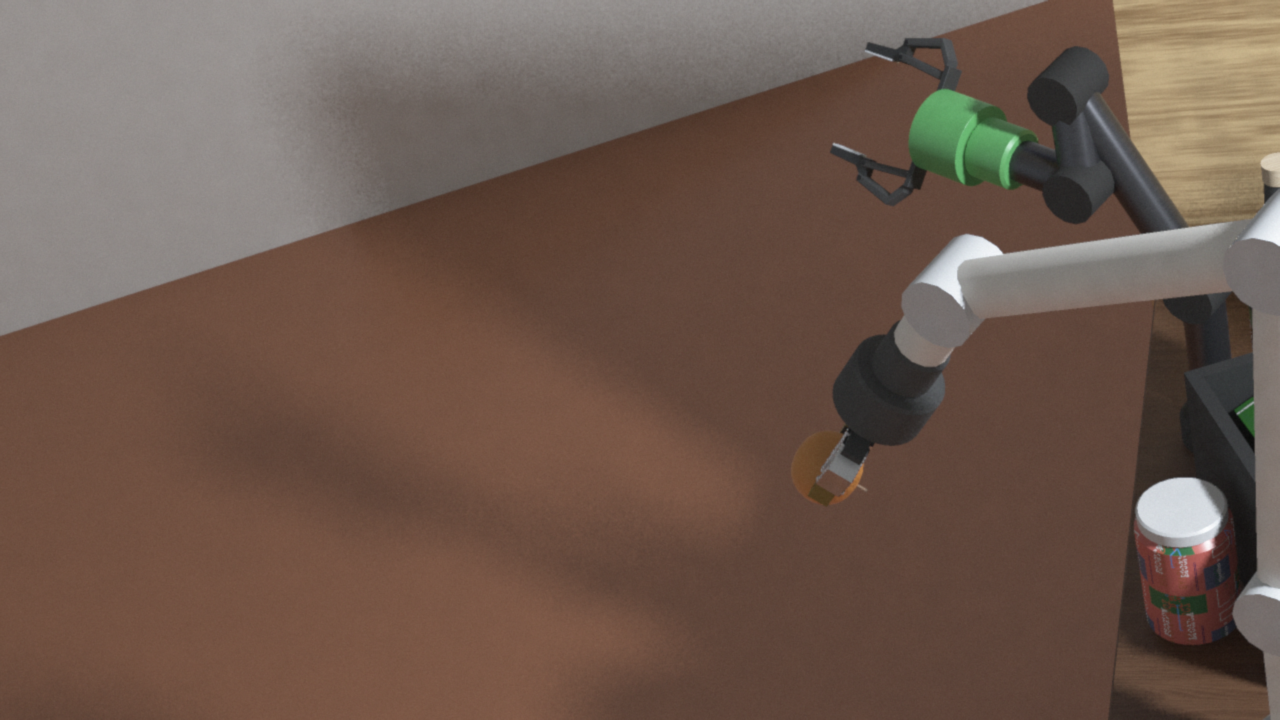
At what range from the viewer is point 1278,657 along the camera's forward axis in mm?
1804

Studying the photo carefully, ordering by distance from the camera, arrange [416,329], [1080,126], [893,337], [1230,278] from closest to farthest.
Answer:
1. [1230,278]
2. [893,337]
3. [1080,126]
4. [416,329]

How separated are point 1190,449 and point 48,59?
2596 mm

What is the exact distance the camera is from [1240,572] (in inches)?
82.00

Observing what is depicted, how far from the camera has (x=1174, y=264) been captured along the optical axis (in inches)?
64.54

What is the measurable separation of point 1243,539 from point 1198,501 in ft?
0.247

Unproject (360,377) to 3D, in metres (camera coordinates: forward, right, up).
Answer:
(4.063, -0.489, -0.031)

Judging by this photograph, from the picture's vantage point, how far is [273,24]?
424.2 centimetres

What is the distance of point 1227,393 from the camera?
6.817ft

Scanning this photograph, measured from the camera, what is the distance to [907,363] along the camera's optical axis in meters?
1.899

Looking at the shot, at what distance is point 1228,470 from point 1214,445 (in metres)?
0.032

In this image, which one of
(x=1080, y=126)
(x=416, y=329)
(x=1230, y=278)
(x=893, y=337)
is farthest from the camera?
(x=416, y=329)

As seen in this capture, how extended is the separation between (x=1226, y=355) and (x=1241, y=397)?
0.101 meters

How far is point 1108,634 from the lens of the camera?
3144 millimetres

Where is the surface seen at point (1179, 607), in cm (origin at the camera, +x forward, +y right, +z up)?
(201.0, 46.7, -21.4)

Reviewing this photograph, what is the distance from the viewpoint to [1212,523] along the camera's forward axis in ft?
6.452

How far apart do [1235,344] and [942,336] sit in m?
0.623

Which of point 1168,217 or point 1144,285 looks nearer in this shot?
point 1144,285

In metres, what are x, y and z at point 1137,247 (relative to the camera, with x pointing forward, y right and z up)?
(1.674, 0.359, 0.081)

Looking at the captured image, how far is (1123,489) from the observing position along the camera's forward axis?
337.0 centimetres

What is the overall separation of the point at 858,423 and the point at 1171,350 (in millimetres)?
565

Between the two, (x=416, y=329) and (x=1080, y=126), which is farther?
(x=416, y=329)
